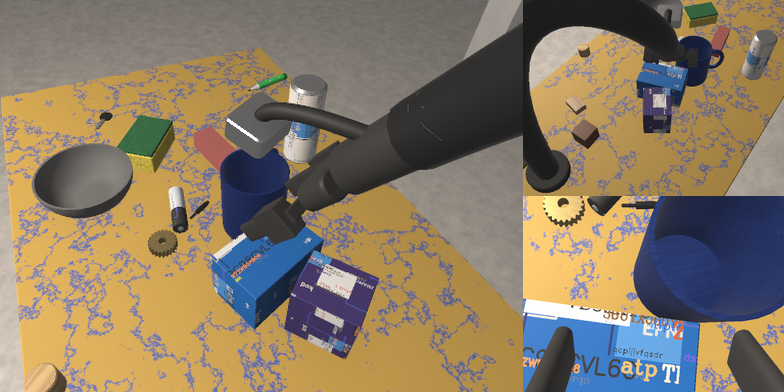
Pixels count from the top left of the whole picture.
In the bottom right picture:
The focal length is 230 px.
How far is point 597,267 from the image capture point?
0.686 ft

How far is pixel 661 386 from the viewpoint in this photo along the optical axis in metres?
0.137

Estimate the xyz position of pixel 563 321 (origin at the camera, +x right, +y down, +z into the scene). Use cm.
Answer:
(-5.3, 1.6, 13.2)

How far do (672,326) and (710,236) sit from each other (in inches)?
4.09

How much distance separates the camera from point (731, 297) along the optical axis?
19.2 cm

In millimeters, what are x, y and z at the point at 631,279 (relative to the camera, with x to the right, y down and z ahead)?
(-21, -13, 213)

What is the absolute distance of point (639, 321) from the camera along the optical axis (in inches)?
5.50

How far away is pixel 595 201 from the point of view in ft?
0.642

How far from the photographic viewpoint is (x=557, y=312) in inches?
5.20

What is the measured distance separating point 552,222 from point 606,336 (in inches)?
5.34

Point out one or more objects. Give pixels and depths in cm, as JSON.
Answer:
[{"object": "gear", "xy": [561, 200], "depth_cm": 20.3}, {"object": "plug", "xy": [641, 205], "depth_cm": 21.7}, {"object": "box", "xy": [608, 370], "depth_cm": 13.3}, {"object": "mug", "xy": [721, 248], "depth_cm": 21.0}]

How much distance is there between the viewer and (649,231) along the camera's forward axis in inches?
4.67

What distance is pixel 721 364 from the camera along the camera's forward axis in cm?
21.6
